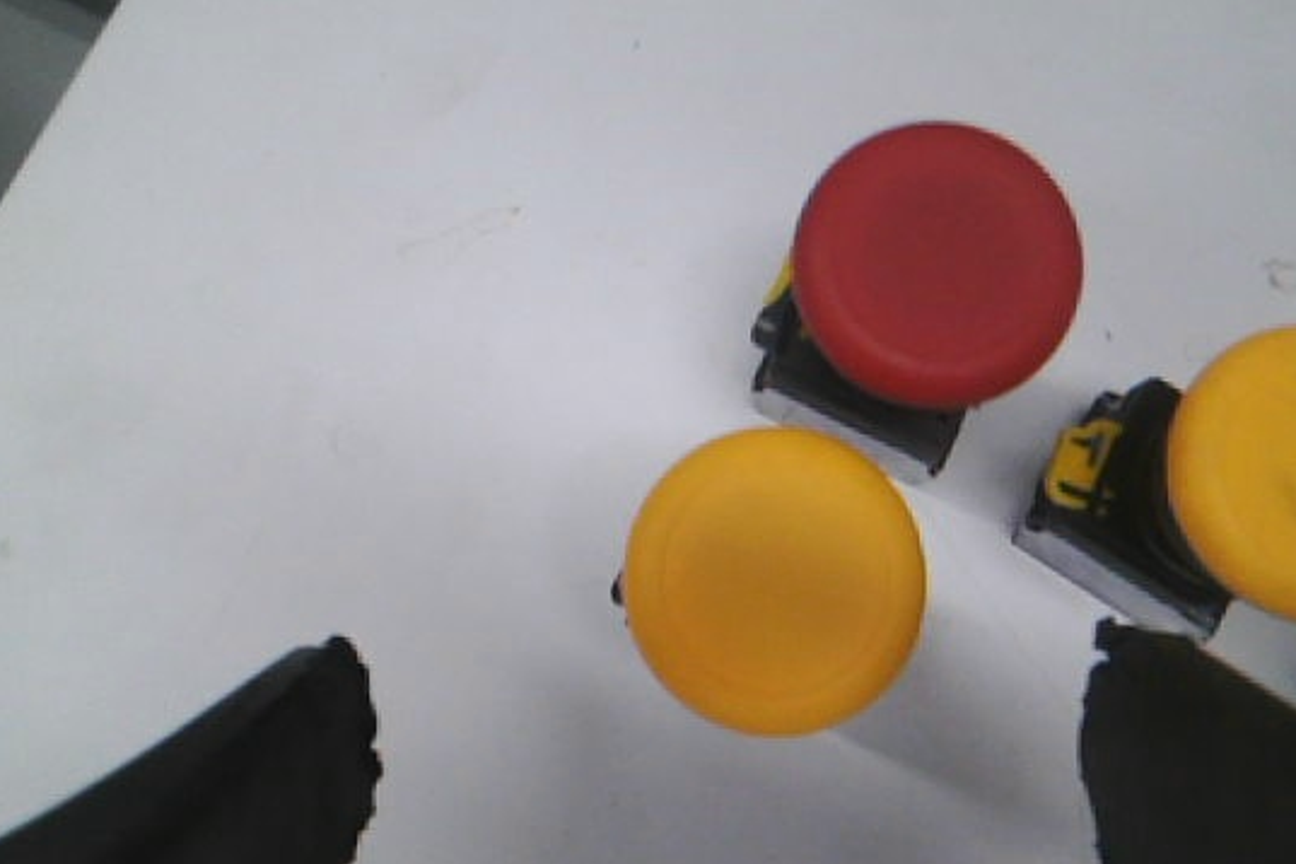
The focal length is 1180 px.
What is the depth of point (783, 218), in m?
0.23
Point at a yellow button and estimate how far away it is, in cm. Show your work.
Pixel: (775, 580)
Edge pixels: (623, 582), (925, 582)
Size in pixels = 925 - 623 = 302 px
True size ≈ 3.8 cm
Depth = focal length × true size / size in pixels = 1180 × 3.8 / 302 = 14.8 cm
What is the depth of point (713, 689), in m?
0.14
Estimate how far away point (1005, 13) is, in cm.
24.3
